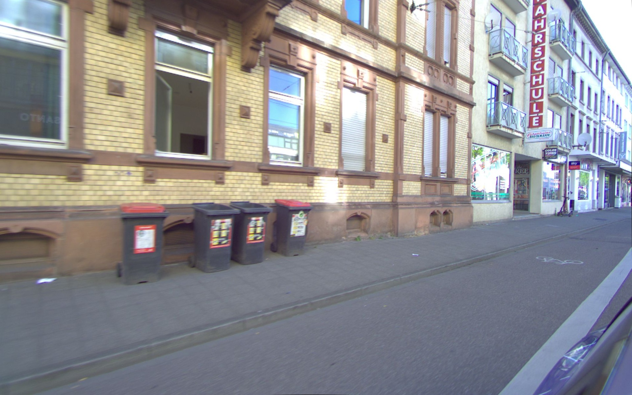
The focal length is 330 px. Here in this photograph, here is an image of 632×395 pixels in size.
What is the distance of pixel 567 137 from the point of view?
1910cm

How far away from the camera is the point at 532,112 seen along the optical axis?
16.9 meters

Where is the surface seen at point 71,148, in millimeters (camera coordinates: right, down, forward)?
(-3447, -619, 4686)

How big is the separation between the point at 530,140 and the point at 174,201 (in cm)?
1785

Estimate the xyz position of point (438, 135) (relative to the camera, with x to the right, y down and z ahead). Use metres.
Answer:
(4.28, -1.88, 11.03)

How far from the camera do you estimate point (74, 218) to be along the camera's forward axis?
4695 mm

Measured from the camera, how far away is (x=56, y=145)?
482cm

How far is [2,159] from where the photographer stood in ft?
14.0

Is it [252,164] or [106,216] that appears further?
[252,164]

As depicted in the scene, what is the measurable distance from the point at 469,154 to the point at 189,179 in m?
10.5

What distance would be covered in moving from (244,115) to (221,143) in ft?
2.46

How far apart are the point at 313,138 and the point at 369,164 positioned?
6.91 feet

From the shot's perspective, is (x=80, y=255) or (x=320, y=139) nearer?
(x=80, y=255)

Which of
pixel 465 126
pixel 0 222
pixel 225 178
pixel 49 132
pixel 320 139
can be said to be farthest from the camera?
pixel 465 126

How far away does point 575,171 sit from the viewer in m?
23.2

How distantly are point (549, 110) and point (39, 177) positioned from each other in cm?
2283

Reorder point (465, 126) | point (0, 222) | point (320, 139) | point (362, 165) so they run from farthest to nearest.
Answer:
point (465, 126) → point (362, 165) → point (320, 139) → point (0, 222)

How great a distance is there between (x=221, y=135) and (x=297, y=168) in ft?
5.96

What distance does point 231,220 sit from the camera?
535 cm

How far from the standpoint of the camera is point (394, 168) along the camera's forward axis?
31.6ft

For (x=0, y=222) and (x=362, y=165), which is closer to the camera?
(x=0, y=222)

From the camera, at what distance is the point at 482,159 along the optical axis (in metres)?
14.1

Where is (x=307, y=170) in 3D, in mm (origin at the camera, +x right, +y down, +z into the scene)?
(-99, -515, 7417)
